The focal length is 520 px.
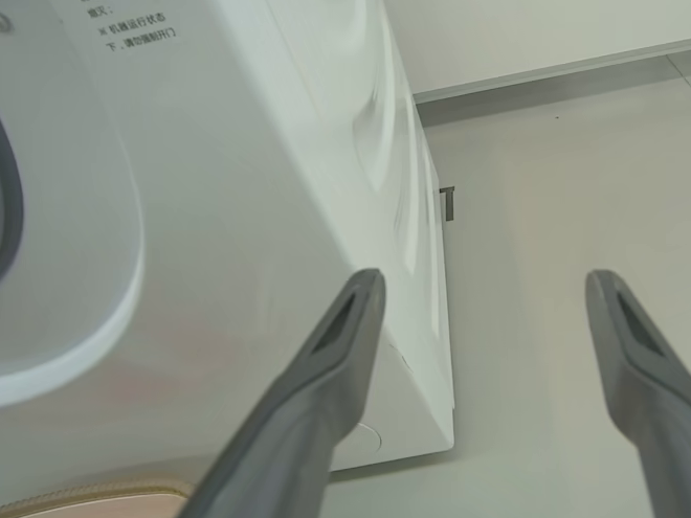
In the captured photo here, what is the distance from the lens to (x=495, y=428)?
0.48 meters

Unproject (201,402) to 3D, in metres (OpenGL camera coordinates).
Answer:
(-0.098, -0.100, -0.398)

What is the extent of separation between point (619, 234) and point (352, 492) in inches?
16.51

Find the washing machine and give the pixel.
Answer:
(236, 134)

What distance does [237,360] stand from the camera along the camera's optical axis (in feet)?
1.18

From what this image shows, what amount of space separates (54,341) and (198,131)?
0.728 ft

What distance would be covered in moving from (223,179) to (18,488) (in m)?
0.42

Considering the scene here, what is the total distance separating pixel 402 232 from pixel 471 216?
0.31m

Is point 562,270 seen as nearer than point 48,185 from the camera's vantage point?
No

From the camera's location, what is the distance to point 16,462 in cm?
47.6

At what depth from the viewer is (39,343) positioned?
15.27 inches

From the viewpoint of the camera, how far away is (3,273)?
0.34 meters

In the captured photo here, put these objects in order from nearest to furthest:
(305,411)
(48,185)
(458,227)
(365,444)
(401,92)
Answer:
(305,411) → (48,185) → (365,444) → (401,92) → (458,227)

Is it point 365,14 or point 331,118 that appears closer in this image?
point 331,118

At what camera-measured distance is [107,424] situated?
16.72 inches

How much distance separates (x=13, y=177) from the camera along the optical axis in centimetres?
28.7

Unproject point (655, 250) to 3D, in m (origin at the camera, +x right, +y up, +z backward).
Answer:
(0.363, 0.008, -0.553)

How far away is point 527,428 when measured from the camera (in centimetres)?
46.8
